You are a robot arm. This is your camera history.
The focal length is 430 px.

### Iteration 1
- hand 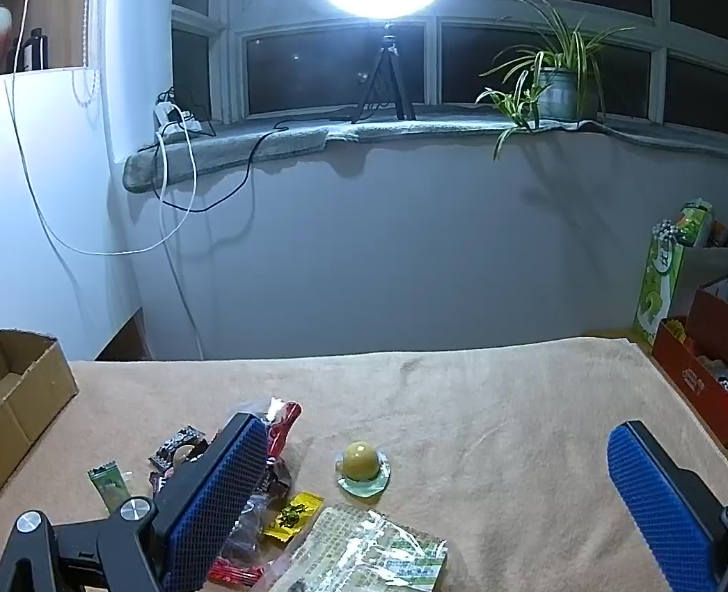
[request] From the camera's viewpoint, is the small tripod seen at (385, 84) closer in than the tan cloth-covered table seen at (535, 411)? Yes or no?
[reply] no

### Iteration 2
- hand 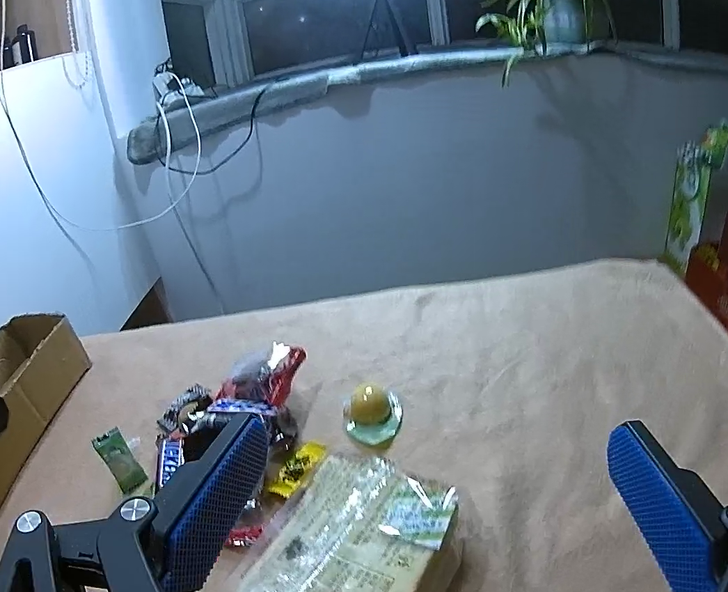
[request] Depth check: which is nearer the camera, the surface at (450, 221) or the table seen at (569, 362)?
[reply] the table seen at (569, 362)
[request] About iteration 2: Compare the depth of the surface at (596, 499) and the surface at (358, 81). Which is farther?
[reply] the surface at (358, 81)
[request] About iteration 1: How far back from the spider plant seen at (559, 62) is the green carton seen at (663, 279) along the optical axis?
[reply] 10.2 centimetres
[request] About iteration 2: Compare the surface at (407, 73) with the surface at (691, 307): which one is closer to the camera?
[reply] the surface at (691, 307)
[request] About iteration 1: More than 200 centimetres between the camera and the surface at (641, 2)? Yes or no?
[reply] no
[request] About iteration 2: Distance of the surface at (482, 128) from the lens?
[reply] 67.3 centimetres
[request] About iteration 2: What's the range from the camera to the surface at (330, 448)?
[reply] 26.7 centimetres
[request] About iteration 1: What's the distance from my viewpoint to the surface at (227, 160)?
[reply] 73.3 centimetres
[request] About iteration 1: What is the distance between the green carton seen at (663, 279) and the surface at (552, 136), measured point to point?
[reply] 36.5 centimetres
